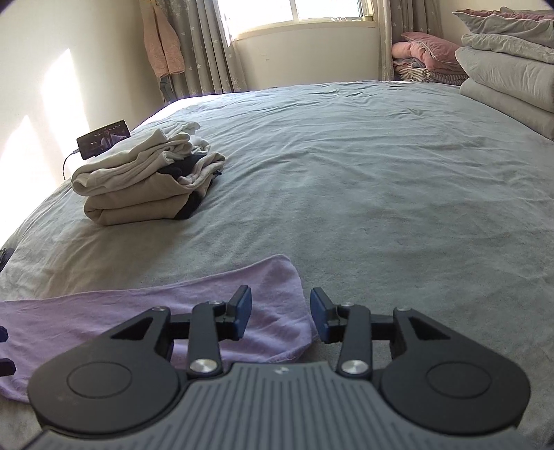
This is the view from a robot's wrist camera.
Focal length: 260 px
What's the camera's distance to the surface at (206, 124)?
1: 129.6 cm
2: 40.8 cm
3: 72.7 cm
3

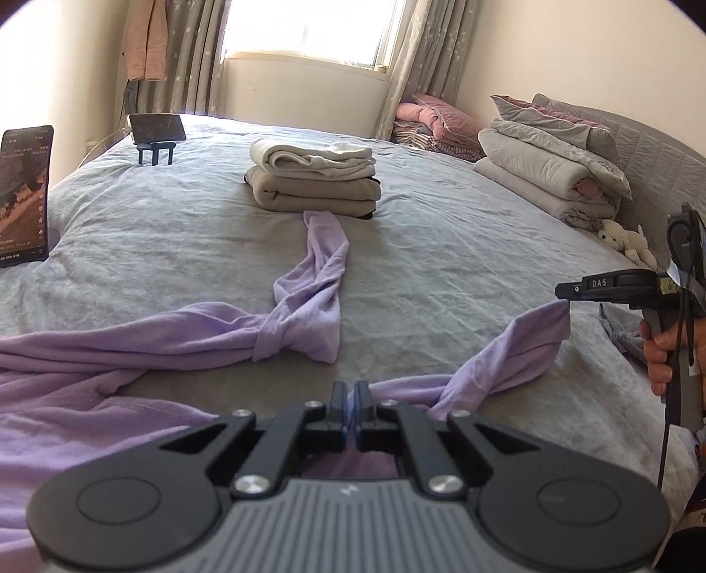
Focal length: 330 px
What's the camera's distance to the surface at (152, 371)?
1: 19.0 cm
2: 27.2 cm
1

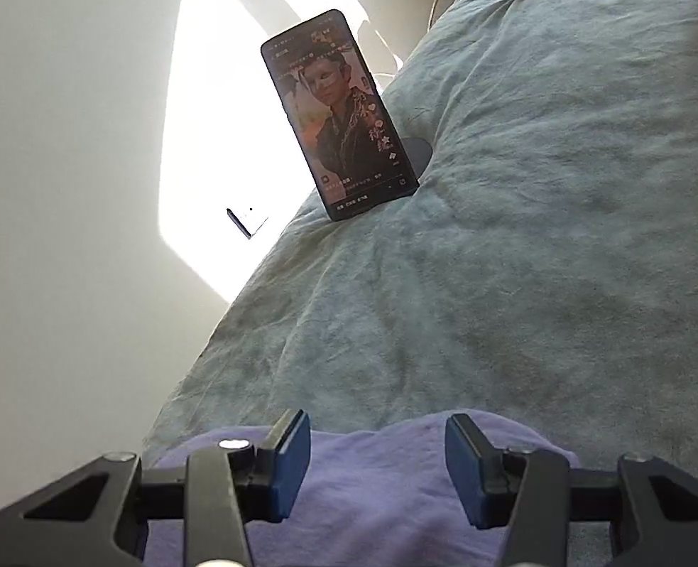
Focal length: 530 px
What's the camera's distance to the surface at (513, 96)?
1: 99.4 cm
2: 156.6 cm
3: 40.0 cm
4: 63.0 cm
3

